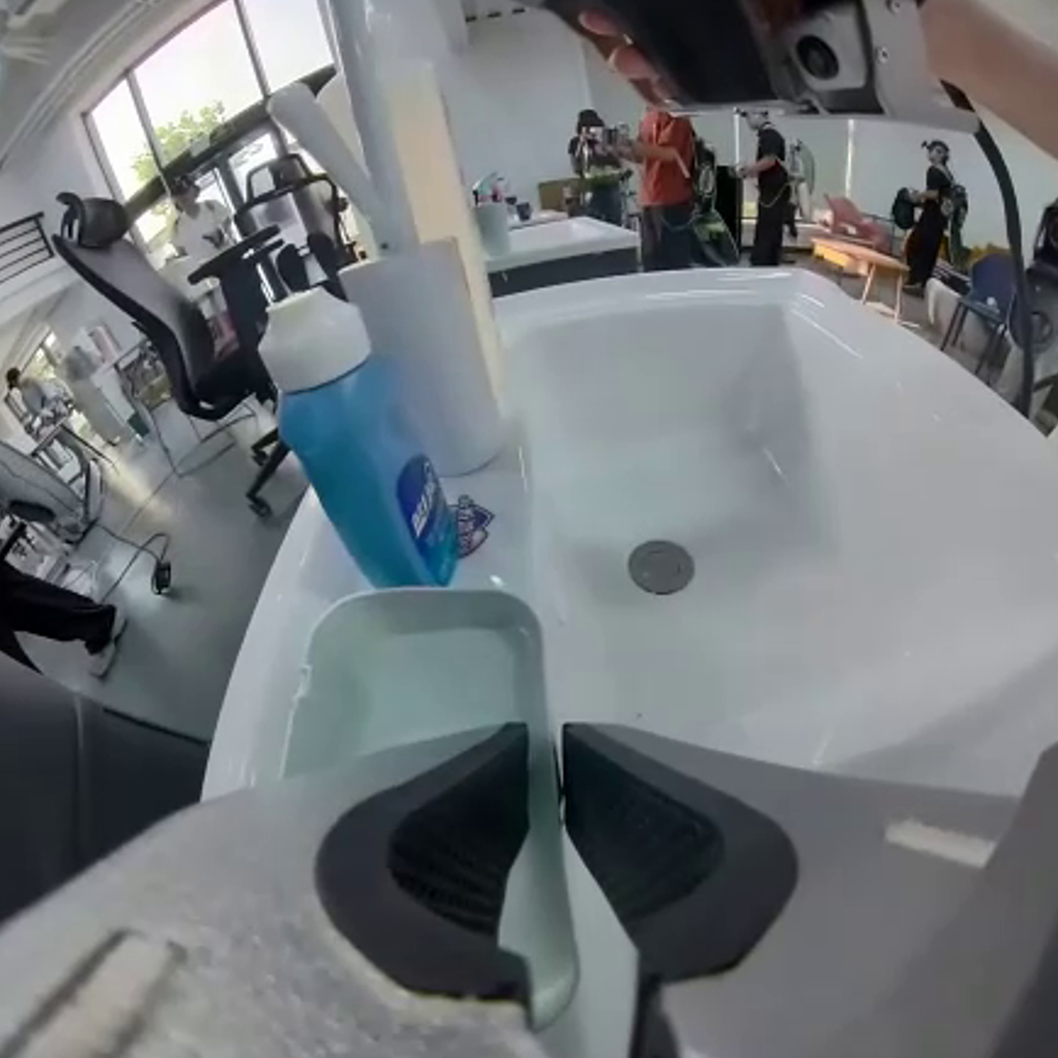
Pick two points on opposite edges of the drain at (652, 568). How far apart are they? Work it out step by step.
Physical size ≈ 6.2 cm
Edges: (627, 568), (693, 568)
Apparent size = 693 - 627 = 66 px
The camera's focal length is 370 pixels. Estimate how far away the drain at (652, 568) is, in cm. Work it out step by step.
Depth = focal length · physical size / apparent size = 370 · 6.2 / 66 = 34.8 cm
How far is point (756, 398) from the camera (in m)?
0.37
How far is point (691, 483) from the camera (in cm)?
38.1
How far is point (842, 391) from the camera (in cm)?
26.6
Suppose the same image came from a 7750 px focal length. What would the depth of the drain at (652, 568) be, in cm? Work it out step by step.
Depth = focal length · physical size / apparent size = 7750 · 6.2 / 66 = 728.0 cm
